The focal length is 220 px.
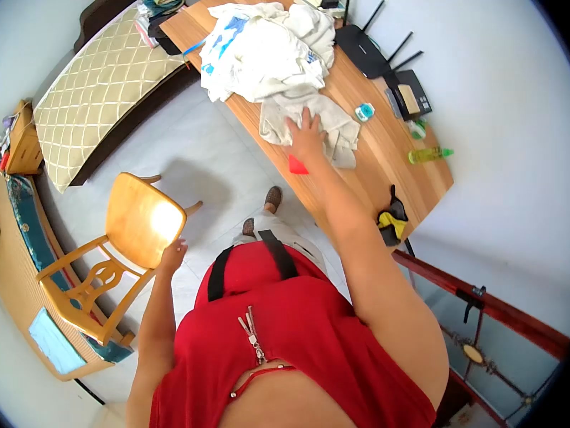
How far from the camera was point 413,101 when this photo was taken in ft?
1.894

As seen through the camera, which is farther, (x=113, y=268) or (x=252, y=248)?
(x=113, y=268)

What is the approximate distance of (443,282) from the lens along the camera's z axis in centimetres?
74.9

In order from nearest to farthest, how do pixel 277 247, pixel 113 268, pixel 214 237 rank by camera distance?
pixel 277 247 → pixel 113 268 → pixel 214 237

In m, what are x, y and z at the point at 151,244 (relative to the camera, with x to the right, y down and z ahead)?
(-0.641, 0.157, 0.911)

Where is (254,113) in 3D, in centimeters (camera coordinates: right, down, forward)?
(-8.4, -29.4, 59.0)

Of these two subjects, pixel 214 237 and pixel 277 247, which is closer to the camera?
pixel 277 247

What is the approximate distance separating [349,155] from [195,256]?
3.847 feet

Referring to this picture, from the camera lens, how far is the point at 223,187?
4.298 ft

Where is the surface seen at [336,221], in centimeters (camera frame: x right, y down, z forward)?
(9.6, 1.5, 40.3)

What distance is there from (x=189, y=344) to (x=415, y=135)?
33.80 inches

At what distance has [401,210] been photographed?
2.205ft

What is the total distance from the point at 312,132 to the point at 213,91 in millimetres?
319

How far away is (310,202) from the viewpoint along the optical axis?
2.120 feet

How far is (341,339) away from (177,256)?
51.4 centimetres

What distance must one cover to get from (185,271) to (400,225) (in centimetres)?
128.2

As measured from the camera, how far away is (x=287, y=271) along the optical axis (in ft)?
1.226

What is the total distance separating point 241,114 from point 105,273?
92.4 centimetres

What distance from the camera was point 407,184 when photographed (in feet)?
2.270

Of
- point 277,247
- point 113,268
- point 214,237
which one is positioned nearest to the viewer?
point 277,247

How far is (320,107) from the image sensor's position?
57.3cm

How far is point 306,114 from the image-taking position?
0.563 m
